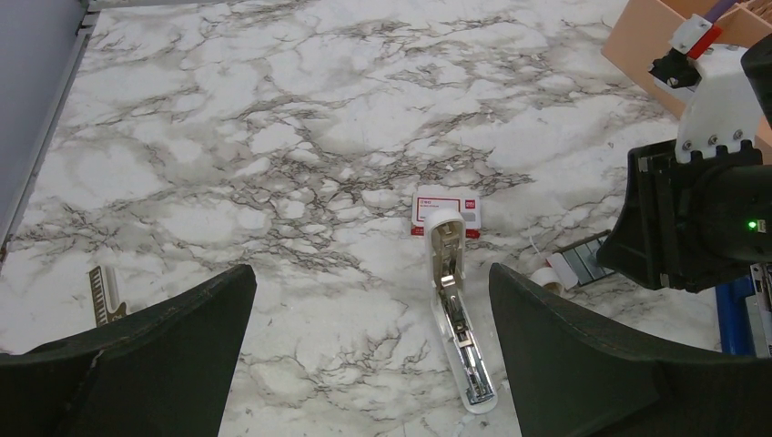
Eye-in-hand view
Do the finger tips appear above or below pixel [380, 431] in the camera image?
In the camera image, the finger tips are above pixel [380, 431].
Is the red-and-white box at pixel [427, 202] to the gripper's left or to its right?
For the red-and-white box at pixel [427, 202], it's right.
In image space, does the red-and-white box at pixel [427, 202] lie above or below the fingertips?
The red-and-white box at pixel [427, 202] appears above the fingertips in the 2D image.
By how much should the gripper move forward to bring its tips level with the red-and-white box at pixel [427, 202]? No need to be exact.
Around 19 centimetres to go.
